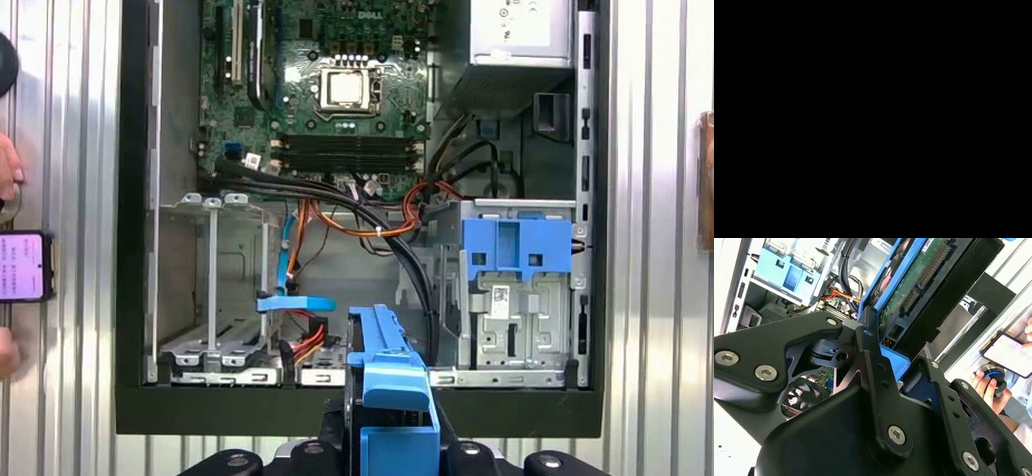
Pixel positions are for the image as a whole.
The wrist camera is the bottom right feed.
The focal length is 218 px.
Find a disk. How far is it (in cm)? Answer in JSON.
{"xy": [929, 278], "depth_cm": 12.6}
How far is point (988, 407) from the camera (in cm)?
11.2
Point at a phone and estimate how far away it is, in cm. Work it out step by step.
Pixel: (1013, 355)
Edge pixels: (1006, 369), (1021, 341)
Span in pixels = sqrt((1021 - 1006)^2 + (369 - 341)^2) = 32 px
True span: about 8.4 cm
Depth = focal length * true span / span in pixels = 218 * 8.4 / 32 = 57.2 cm
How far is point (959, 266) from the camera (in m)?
0.120
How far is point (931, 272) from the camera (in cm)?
12.5
